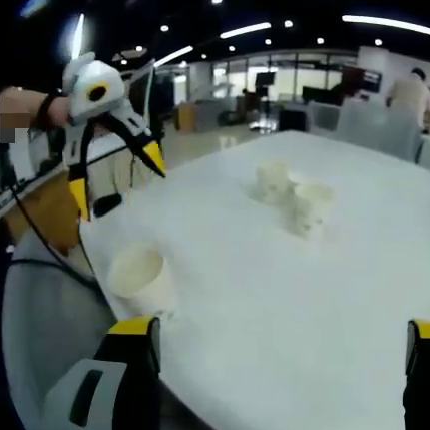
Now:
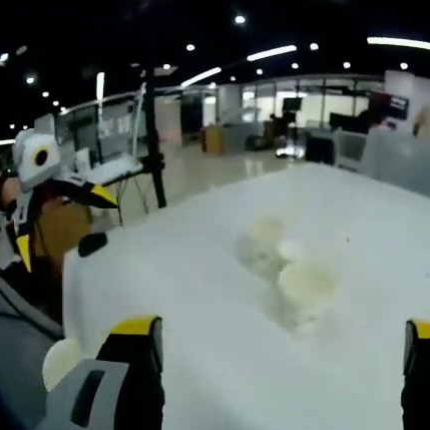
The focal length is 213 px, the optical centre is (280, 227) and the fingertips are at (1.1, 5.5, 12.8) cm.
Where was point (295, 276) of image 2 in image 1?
[306, 189]
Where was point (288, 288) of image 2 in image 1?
[302, 197]
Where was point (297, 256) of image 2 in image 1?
[303, 181]
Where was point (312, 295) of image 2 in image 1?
[319, 201]
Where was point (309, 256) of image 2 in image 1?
[311, 182]
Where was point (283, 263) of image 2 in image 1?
[293, 186]
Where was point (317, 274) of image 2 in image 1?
[321, 189]
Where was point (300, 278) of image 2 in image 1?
[309, 190]
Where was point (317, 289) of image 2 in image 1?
[322, 198]
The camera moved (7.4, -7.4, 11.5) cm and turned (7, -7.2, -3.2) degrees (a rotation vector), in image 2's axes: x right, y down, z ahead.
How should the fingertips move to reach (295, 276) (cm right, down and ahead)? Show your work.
Same point in image 1: (306, 189)
Lens distortion: small
Corrected for the turn = (306, 189) rotated by (-7, 7.2, 3.2) degrees = (335, 217)
Shift in y = 217 − 276 = -59 px
Pixels from centre = 217 − 227 = -10 px
Depth = (focal length × move down − pixels from centre × move ahead) / shift = (213 × (-7.4) − (-10) × 11.5) / (-59) = (-1576.2 − (-115)) / (-59) = -1461.2 / (-59) = 24.8 cm
Right of the camera = (x − centre x) × depth / focal length = (295 − 280) × 24.8 / 213 = 1.7 cm
Down from the camera = (y − centre y) × depth / focal length = (276 − 227) × 24.8 / 213 = 5.7 cm
Offset = (right, down, depth) − fingertips = (1.7, 5.7, 24.8) − (1.1, 5.5, 12.8) = (0.6, 0.2, 12.0) cm
Would closing now pinch that exact spot? no
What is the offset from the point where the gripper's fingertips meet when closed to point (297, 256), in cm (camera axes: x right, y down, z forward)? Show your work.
Same point in image 1: (303, 181)
Lens distortion: small
Corrected for the turn = (303, 181) rotated by (-7, 7.2, 3.2) degrees = (332, 209)
Shift in y = 209 − 256 = -47 px
Pixels from centre = 209 − 227 = -18 px
Depth = (focal length × move down − pixels from centre × move ahead) / shift = (213 × (-7.4) − (-18) × 11.5) / (-47) = (-1576.2 − (-207)) / (-47) = -1369.2 / (-47) = 29.1 cm
Right of the camera = (x − centre x) × depth / focal length = (297 − 280) × 29.1 / 213 = 2.3 cm
Down from the camera = (y − centre y) × depth / focal length = (256 − 227) × 29.1 / 213 = 4.0 cm
Offset = (right, down, depth) − fingertips = (2.3, 4.0, 29.1) − (1.1, 5.5, 12.8) = (1.2, -1.5, 16.3) cm
Would closing now pinch that exact spot? no
